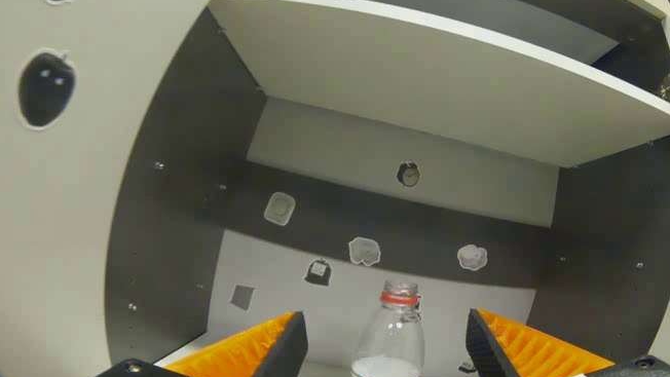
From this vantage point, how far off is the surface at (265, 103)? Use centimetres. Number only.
46.8
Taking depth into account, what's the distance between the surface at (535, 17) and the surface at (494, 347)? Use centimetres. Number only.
42.8
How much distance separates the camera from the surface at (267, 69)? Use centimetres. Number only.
36.9
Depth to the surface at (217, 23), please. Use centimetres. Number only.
27.0
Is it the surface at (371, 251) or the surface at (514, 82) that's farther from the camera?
surface at (371, 251)
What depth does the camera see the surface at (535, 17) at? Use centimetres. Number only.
31.1
